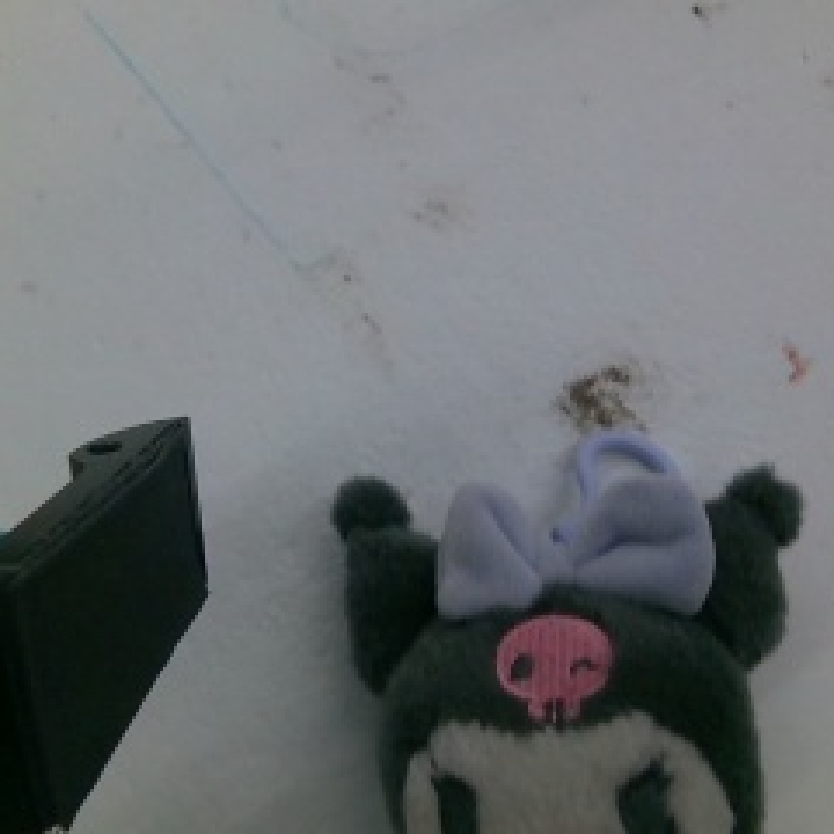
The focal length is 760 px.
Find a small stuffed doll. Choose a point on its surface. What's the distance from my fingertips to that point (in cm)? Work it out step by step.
Where the fingertips would meet: at (520, 459), depth ≈ 11.2 cm
Small stuffed doll: at (561, 648), depth ≈ 12.2 cm
Ahead = object depth - fingertip depth = 12.2 - 11.2 = 1.0 cm
Right of the fingertips ≈ 0.8 cm
Down from the fingertips ≈ 3.1 cm
Straight-line distance = sqrt(ahead^2 + right^2 + down^2) = sqrt(1.0^2 + 0.8^2 + 3.1^2) = 3.4 cm
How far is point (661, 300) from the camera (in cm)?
20.4
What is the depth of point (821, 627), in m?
0.170
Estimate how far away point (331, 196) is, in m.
0.212
